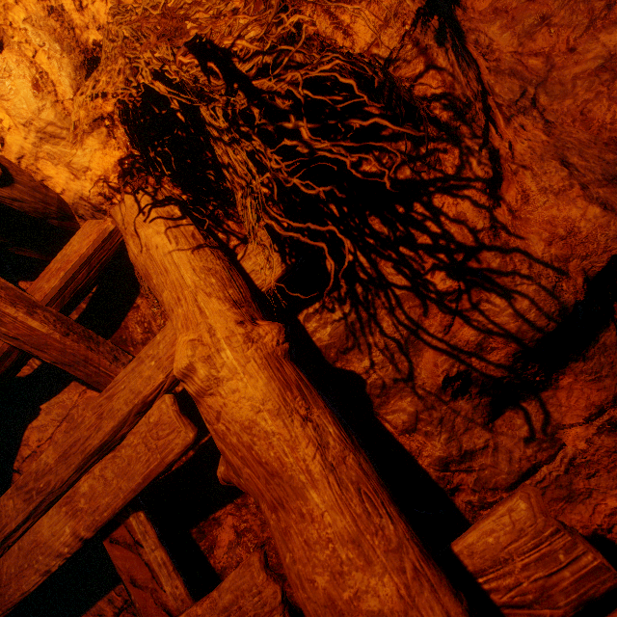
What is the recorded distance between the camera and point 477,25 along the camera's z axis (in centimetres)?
146

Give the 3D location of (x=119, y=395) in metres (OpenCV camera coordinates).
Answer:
(-0.90, 0.42, 1.47)

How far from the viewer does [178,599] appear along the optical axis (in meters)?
1.22

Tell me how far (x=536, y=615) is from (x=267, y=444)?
0.80m

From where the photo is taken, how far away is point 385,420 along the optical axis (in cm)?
133

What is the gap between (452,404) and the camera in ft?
4.28

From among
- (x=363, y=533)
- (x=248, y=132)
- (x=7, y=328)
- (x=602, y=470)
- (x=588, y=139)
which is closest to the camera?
(x=363, y=533)

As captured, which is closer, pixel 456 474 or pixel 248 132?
pixel 248 132

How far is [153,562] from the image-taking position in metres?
1.30

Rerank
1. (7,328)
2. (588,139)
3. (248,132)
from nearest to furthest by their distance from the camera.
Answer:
(248,132), (588,139), (7,328)

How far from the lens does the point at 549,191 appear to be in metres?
1.19

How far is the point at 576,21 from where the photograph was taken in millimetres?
1310

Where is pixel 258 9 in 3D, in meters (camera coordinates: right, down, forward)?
(-0.19, -1.15, 1.19)

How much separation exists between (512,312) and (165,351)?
1.49 m

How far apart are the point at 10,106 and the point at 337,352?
164 cm

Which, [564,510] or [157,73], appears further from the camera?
[157,73]

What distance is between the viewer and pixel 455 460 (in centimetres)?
125

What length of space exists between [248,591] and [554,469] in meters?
1.21

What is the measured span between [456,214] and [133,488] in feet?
5.88

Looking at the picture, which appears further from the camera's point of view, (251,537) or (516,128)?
(251,537)

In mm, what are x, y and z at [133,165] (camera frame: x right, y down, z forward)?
(-789, -645, 1391)

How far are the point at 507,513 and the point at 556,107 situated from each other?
5.32 feet

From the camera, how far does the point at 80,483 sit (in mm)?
1438
